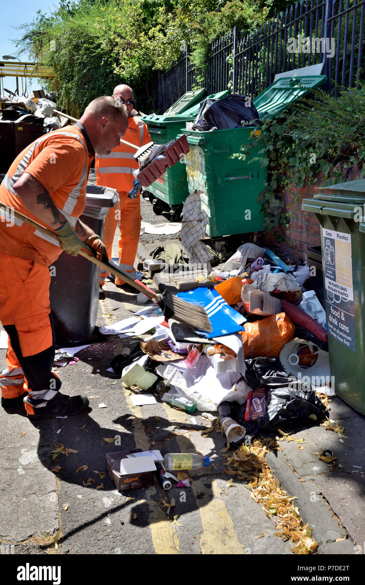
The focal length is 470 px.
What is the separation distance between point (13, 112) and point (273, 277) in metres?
9.67

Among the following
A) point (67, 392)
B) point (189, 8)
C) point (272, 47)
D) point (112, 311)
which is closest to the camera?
point (67, 392)

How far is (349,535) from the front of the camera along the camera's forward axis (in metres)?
2.06

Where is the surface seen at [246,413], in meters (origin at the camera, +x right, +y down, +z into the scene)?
(0.41, 0.76, 2.94)

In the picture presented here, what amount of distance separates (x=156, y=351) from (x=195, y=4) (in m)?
10.6

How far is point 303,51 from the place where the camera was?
5.70m

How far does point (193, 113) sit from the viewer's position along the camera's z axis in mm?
7382

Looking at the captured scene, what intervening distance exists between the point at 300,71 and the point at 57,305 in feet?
14.1

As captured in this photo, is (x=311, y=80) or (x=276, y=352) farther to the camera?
(x=311, y=80)

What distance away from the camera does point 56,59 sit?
16229 mm

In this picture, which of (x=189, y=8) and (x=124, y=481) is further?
(x=189, y=8)

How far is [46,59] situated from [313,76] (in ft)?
47.6

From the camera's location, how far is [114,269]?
3.14m

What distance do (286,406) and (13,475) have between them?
160 centimetres

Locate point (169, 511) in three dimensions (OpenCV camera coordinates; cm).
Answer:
(-6, 107, 229)

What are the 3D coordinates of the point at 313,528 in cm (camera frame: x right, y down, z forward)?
(59, 107, 212)

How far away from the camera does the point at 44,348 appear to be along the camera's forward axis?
9.28 ft

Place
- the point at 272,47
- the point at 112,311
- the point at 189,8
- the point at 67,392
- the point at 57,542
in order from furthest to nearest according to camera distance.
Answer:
the point at 189,8
the point at 272,47
the point at 112,311
the point at 67,392
the point at 57,542

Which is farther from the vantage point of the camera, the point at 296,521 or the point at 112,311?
the point at 112,311

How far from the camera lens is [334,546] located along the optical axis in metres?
2.02

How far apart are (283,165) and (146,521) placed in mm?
4180

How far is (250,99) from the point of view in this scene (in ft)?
18.2

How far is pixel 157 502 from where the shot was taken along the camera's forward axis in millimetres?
2347
